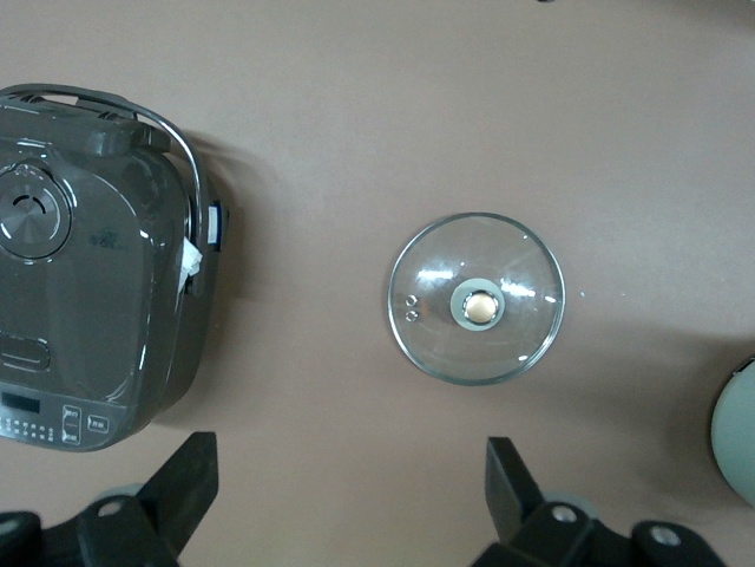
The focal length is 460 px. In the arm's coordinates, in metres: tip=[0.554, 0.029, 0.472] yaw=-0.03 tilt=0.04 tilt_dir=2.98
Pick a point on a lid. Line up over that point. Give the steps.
Lid: at (476, 289)
Going straight down, the gripper lands at: (387, 304)
Gap right in the image ≈ 0.114 m
Gap up in the image ≈ 0.023 m
Image right, in the arm's axes = (cos(yaw), sin(yaw)) = (cos(-0.03), sin(-0.03)) = (1.000, -0.030)
Image up, in the arm's axes = (-sin(yaw), cos(yaw)) = (0.030, 1.000)
Move = gap right * image right + gap up * image up = 0.114 * (1.000, -0.030) + 0.023 * (0.030, 1.000) = (0.115, 0.020) m
New position = tip + move = (0.554, 0.029) + (0.115, 0.020) = (0.669, 0.049) m
Length of the move = sqrt(0.115^2 + 0.020^2) = 0.117 m
Lined up already (within 0.02 m)? 0.117 >= 0.02, so no
